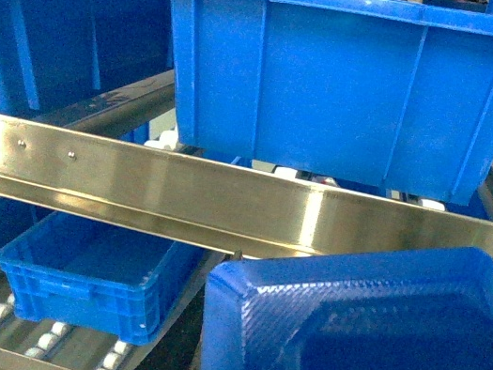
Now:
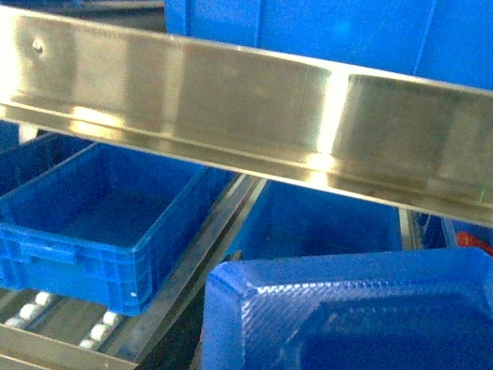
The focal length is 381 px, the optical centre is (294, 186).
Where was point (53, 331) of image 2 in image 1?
[69, 361]
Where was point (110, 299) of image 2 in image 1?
[121, 329]
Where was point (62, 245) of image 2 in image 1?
[77, 283]
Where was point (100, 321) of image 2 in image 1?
[112, 350]
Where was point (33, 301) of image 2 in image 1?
[49, 331]
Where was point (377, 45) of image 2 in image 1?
[355, 153]
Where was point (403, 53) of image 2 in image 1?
[376, 160]
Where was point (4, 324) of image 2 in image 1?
[25, 355]
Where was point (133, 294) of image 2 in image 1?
[142, 325]
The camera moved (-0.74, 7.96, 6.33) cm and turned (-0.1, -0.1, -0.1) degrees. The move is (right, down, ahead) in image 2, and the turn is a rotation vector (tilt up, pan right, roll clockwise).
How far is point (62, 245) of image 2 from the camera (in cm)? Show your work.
In image 1: (77, 283)
Lens distortion: small
With the camera's turn undone = (77, 283) rotated by (0.1, 0.1, 0.1) degrees = (78, 282)
Shift in y = 282 - 245 = 37 px
Pixels from centre = 282 - 186 = 96 px
Depth = (focal length * move down - pixels from centre * move ahead) / shift = (381 * 7.96 - 96 * 6.33) / 37 = (3032.76 - 607.68) / 37 = 2425.08 / 37 = 65.5 cm
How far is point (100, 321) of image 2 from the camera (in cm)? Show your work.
In image 1: (112, 350)
Lens distortion: small
With the camera's turn undone = (112, 350) rotated by (0.1, 0.1, 0.1) degrees = (113, 349)
Shift in y = 349 - 321 = 28 px
Pixels from centre = 349 - 186 = 163 px
Depth = (focal length * move down - pixels from centre * move ahead) / shift = (381 * 7.96 - 163 * 6.33) / 28 = (3032.76 - 1031.79) / 28 = 2000.97 / 28 = 71.5 cm
